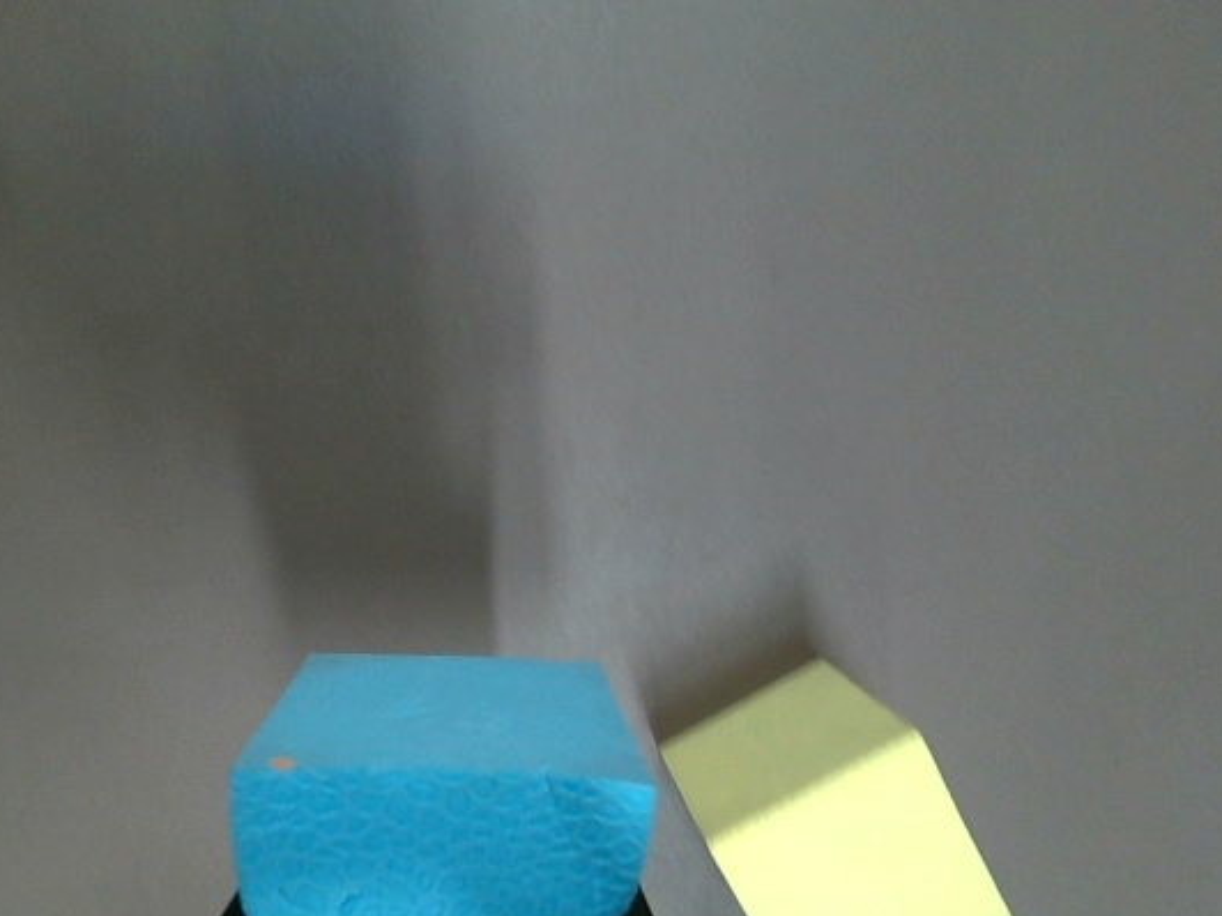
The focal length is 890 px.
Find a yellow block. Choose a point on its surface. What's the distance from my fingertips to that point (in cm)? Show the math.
Where the fingertips would meet: at (446, 880), depth ≈ 16.4 cm
Yellow block: at (818, 799), depth ≈ 22.1 cm
Forward = object depth - fingertip depth = 22.1 - 16.4 = 5.7 cm
Right of the fingertips ≈ 8.9 cm
Down from the fingertips ≈ 0.1 cm
Straight-line distance = √(forward² + right² + down²) = √(5.7² + 8.9² + 0.1²) = 10.6 cm
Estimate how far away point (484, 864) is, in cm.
11.8
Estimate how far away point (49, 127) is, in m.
0.24
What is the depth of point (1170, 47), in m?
0.26
